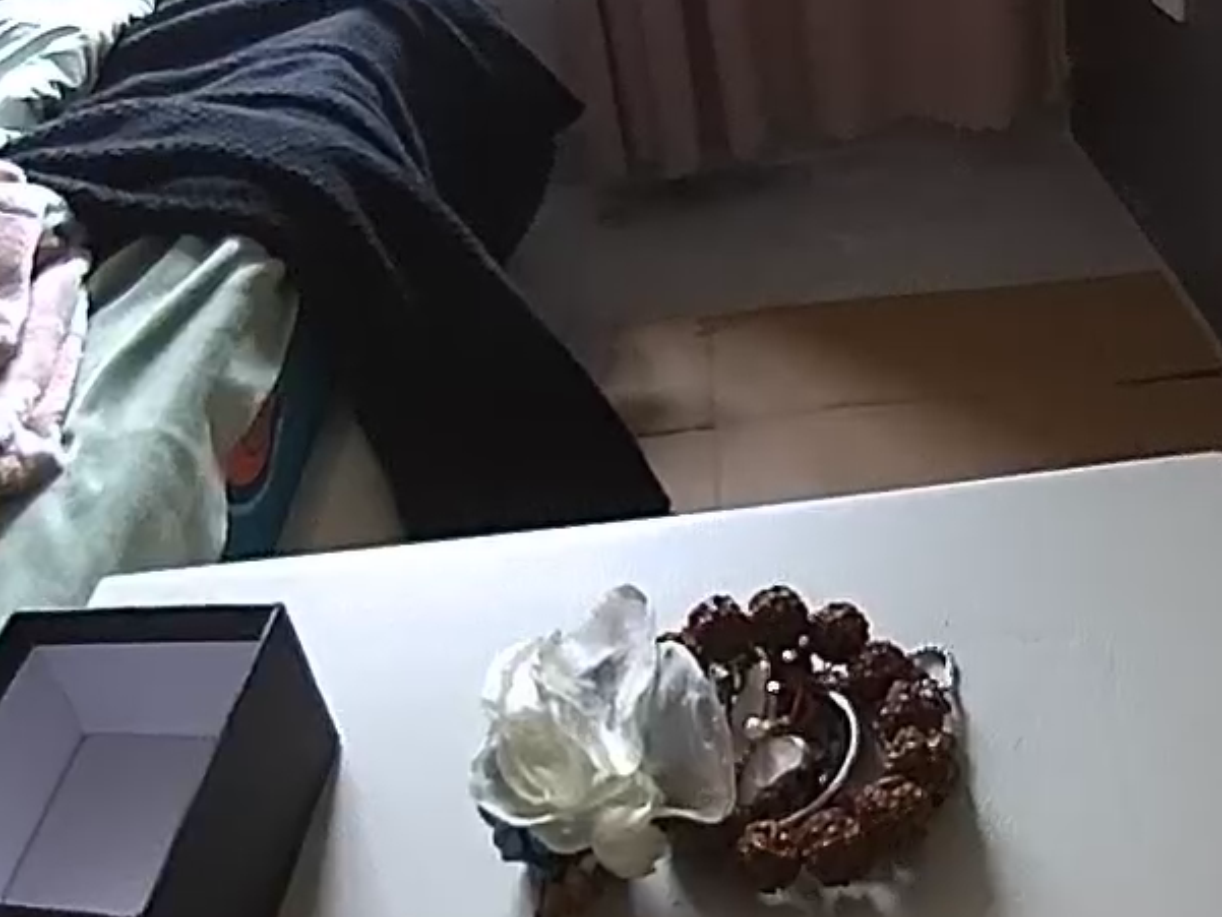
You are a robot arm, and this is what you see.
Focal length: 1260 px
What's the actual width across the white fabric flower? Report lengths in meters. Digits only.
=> 0.066
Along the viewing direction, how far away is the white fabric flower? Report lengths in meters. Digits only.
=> 0.319
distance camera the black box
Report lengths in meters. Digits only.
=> 0.385
